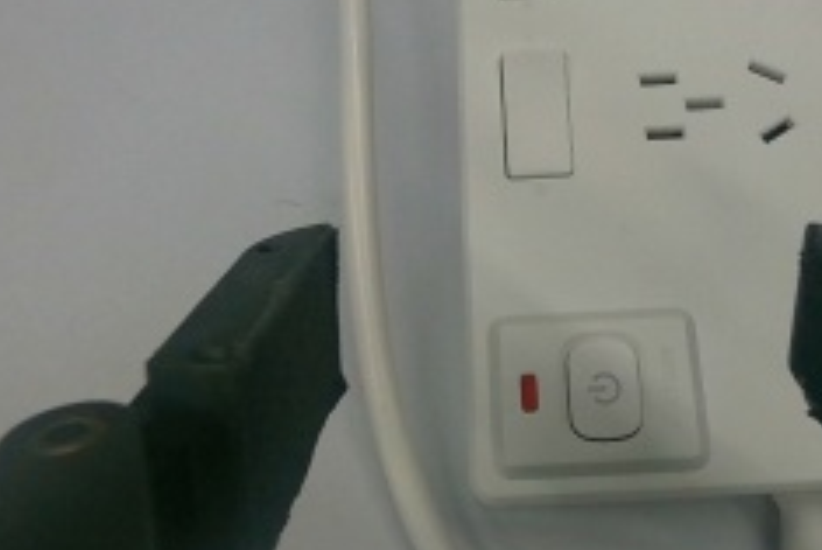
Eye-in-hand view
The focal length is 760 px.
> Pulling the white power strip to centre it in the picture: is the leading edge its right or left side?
Left.
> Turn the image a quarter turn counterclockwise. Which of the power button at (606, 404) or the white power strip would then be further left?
The white power strip.
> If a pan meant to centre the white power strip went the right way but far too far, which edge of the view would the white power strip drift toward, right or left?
Left.
